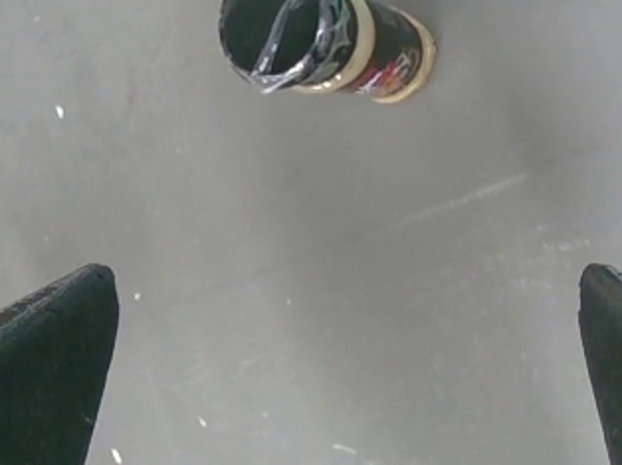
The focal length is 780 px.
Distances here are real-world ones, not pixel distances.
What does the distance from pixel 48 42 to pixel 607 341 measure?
36.5 centimetres

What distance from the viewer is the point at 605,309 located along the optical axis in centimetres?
13.1

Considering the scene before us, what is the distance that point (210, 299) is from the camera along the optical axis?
0.391 m

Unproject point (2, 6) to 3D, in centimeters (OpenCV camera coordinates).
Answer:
(-16.8, -12.4, 42.8)

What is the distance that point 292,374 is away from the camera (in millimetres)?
375

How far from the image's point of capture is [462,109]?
320mm

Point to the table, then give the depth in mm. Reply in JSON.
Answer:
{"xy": [527, 287], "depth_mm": 318}

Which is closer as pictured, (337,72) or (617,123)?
(337,72)

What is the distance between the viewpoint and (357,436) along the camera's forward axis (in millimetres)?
363

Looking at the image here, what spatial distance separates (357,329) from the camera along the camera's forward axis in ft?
1.169

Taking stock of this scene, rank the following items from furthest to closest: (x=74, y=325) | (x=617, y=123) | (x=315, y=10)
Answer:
(x=617, y=123), (x=315, y=10), (x=74, y=325)

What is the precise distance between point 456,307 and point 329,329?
0.204 feet

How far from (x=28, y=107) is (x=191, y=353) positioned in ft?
0.530

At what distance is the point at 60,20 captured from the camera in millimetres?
411

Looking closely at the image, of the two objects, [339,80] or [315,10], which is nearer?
[315,10]

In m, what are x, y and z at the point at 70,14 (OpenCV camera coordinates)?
(-0.126, -0.114, 0.408)

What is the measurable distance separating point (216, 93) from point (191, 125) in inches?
0.84

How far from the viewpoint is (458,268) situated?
13.01 inches
